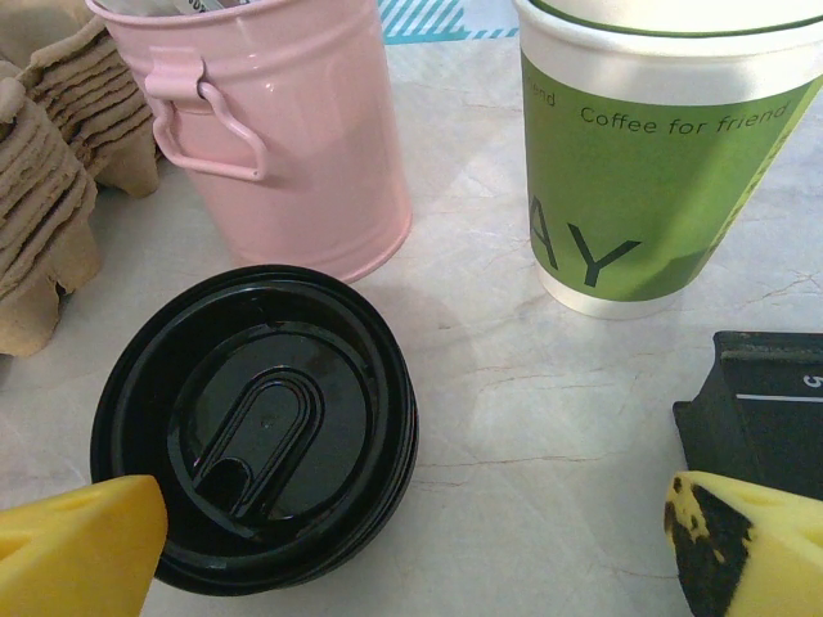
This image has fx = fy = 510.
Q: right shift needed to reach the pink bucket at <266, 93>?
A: no
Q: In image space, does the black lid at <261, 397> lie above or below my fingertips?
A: above
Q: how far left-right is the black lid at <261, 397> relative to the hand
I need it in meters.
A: 0.047 m left
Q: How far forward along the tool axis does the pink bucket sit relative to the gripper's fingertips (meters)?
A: 0.099 m
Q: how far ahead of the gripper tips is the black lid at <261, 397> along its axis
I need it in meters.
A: 0.062 m
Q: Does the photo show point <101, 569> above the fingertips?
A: no
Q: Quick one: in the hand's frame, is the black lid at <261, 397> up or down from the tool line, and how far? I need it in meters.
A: 0.022 m down
